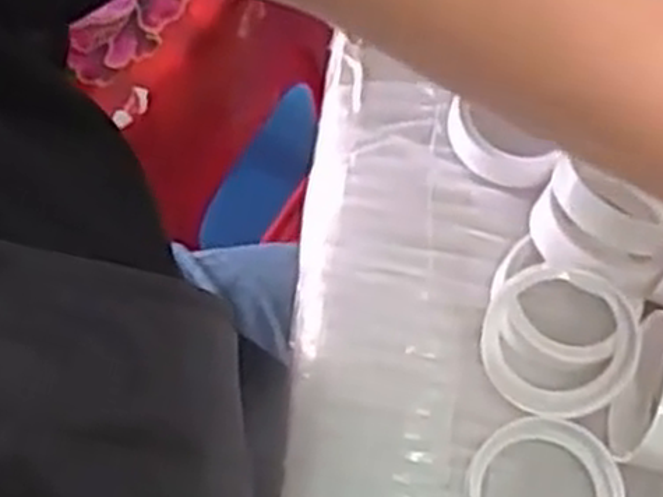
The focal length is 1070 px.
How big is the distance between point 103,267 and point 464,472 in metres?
0.19

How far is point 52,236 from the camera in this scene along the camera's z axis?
231 mm

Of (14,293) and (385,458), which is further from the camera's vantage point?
(385,458)

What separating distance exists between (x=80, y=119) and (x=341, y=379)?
6.87 inches

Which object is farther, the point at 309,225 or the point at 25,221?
the point at 309,225

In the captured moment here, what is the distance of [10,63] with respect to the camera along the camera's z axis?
232mm

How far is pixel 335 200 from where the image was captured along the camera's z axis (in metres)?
0.42

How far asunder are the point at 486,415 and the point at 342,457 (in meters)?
0.05

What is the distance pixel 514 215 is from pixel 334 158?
0.07 metres

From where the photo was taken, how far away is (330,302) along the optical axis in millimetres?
407

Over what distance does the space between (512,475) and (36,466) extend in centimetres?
21.1

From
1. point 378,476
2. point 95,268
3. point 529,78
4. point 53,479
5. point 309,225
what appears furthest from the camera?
point 309,225

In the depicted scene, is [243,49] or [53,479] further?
[243,49]

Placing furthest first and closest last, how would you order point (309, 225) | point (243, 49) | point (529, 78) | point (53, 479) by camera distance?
1. point (243, 49)
2. point (309, 225)
3. point (529, 78)
4. point (53, 479)

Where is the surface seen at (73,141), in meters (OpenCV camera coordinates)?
(-0.060, -0.025, 0.250)

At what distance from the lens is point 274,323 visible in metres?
0.58

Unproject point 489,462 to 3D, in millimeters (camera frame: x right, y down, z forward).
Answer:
(56, 76, 380)

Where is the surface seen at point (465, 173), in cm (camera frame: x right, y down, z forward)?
(5.2, -2.9, 42.4)

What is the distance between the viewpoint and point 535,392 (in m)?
0.39

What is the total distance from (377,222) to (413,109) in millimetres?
50

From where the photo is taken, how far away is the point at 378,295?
0.41 meters

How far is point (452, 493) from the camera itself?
0.38 metres

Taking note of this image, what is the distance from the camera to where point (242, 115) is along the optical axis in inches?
31.71
